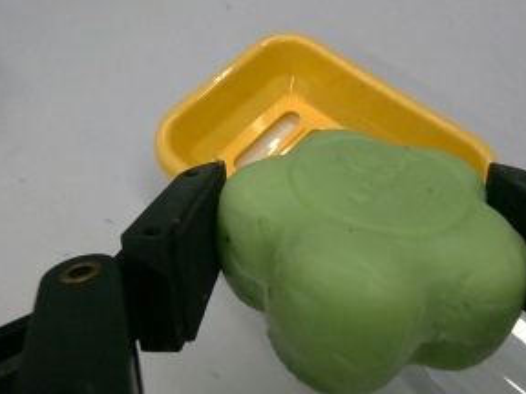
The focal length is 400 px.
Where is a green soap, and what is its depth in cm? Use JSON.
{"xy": [377, 259], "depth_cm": 6.3}
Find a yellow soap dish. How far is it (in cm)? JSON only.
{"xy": [291, 92], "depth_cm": 20.7}
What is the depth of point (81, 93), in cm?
22.3
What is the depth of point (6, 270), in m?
0.174
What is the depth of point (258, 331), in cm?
16.2
